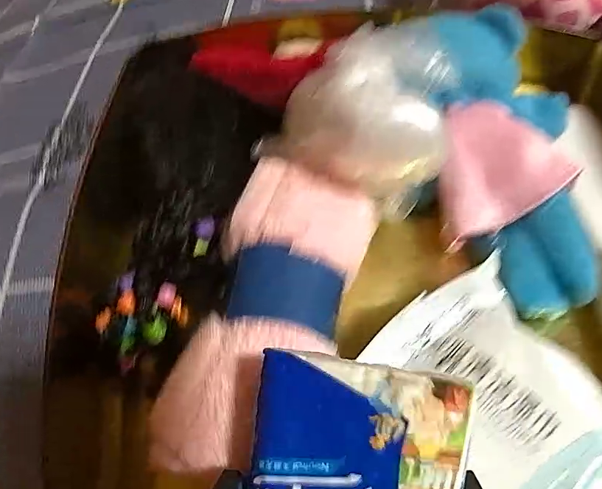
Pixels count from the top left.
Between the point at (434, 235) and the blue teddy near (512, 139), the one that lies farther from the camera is the point at (434, 235).
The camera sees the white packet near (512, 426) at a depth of 126mm.
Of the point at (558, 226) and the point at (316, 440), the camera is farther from the point at (558, 226).
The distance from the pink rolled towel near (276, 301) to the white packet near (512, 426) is 87mm.
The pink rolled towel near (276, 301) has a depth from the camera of 141mm.
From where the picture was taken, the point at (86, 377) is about 146mm away.
